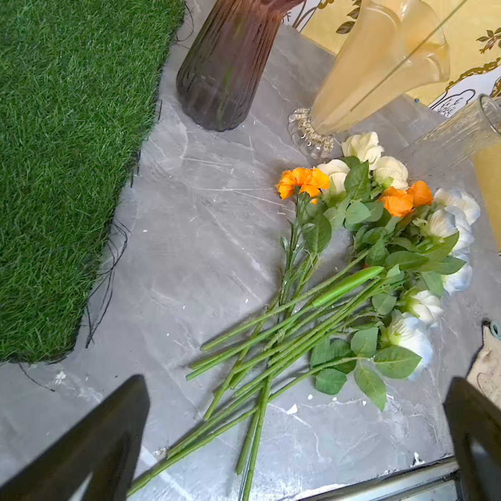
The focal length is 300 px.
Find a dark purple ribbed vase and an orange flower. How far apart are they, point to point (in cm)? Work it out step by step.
Dark purple ribbed vase: at (224, 62), depth ≈ 34.2 cm
Orange flower: at (303, 177), depth ≈ 42.4 cm
Offset across the image ≈ 14.4 cm
Depth offset = 42.4 - 34.2 = 8.2 cm
Total distance = √(offset across the image² + depth offset²) = √(14.4² + 8.2²) = 16.6 cm
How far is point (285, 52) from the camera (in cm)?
58.3
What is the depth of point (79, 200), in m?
0.303
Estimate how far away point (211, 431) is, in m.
0.304
